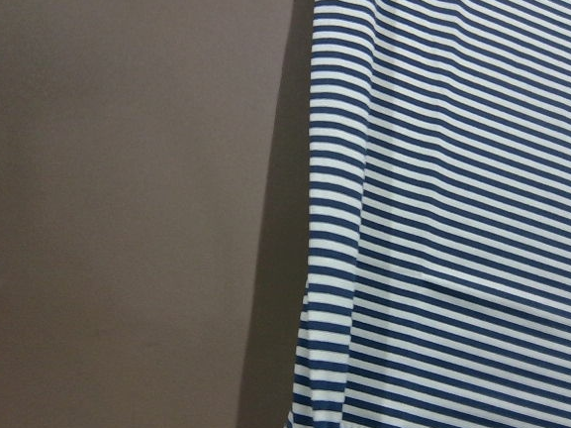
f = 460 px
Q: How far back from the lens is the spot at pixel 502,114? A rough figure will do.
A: About 232 millimeters from the camera.
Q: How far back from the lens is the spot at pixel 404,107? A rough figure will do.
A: About 220 millimeters from the camera.
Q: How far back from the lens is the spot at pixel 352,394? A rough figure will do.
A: About 186 millimeters from the camera.
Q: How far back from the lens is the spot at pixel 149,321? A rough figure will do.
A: About 183 millimeters from the camera.
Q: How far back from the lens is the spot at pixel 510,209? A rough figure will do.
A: About 223 millimeters from the camera.
